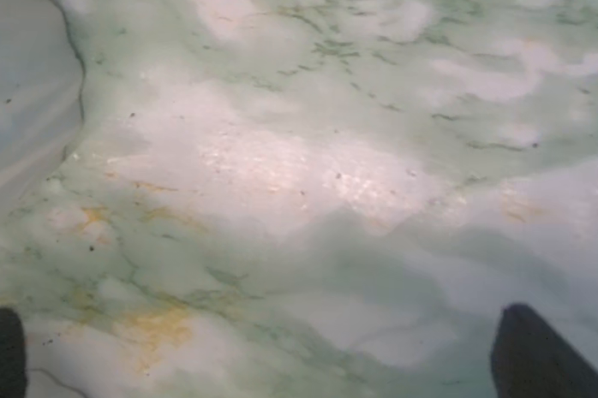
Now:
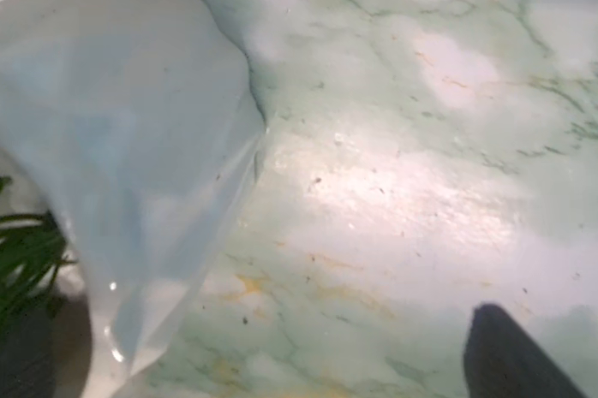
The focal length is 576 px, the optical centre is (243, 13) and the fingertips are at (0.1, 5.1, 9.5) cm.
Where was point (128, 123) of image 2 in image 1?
out of view
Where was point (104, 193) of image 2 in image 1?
out of view
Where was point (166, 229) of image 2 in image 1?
out of view
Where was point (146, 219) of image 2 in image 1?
out of view
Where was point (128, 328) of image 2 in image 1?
out of view
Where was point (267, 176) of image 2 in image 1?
[92, 115]
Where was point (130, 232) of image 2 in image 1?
out of view
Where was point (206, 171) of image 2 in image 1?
out of view
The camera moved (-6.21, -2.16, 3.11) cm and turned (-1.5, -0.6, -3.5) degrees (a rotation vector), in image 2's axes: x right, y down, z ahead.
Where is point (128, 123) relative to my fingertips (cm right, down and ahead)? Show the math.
Match in image 1: out of view, so can't triangulate
Depth ~ 12.4 cm
Right of the camera ~ -2.5 cm
Down from the camera ~ 2.2 cm
Offset = (right, down, depth) - fingertips = (-2.5, 2.2, 12.4) - (0.1, 5.1, 9.5) = (-2.6, -2.9, 2.9) cm
Is that point where the fingertips would close? no
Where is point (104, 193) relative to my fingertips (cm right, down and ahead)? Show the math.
Match in image 1: out of view, so can't triangulate
Depth ~ 11.1 cm
Right of the camera ~ -2.7 cm
Down from the camera ~ 3.3 cm
Offset = (right, down, depth) - fingertips = (-2.7, 3.3, 11.1) - (0.1, 5.1, 9.5) = (-2.8, -1.8, 1.6) cm
Is that point where the fingertips would close? no
